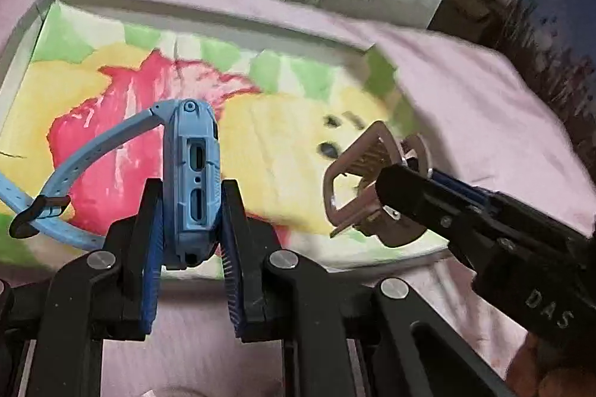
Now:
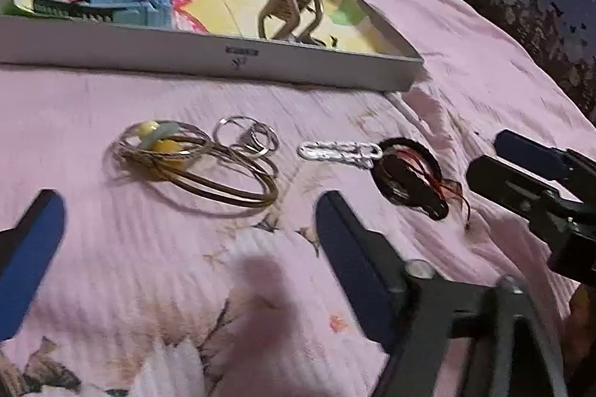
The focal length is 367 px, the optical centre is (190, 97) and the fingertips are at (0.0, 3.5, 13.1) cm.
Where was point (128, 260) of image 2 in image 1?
out of view
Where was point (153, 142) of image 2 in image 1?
out of view
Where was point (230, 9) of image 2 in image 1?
[265, 148]
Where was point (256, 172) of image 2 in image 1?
out of view
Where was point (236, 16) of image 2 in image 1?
[273, 164]
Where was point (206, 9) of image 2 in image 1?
[235, 149]
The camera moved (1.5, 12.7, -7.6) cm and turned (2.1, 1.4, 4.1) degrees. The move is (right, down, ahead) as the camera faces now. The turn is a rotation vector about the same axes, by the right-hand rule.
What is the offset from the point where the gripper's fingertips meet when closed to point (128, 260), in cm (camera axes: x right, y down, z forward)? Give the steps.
Same point in image 1: out of view, so can't triangulate
Depth by eye: about 11.5 cm
Right of the camera: about -2.1 cm
Down from the camera: about 5.6 cm
From the fingertips = (right, down, depth) - fingertips = (-2.1, 5.6, 11.5) - (0.0, 3.5, 13.1) = (-2.1, 2.1, -1.6) cm
Between the fingers? maybe
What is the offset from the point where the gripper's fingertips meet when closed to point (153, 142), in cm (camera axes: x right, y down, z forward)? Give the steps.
Same point in image 1: out of view, so can't triangulate
Depth by eye: about 16.9 cm
Right of the camera = (x - centre x) * depth / focal length = (153 - 190) * 16.9 / 367 = -1.7 cm
Down from the camera = (y - centre y) * depth / focal length = (142 - 97) * 16.9 / 367 = 2.1 cm
From the fingertips = (right, down, depth) - fingertips = (-1.7, 2.1, 16.9) - (0.0, 3.5, 13.1) = (-1.7, -1.4, 3.8) cm
Between the fingers? no
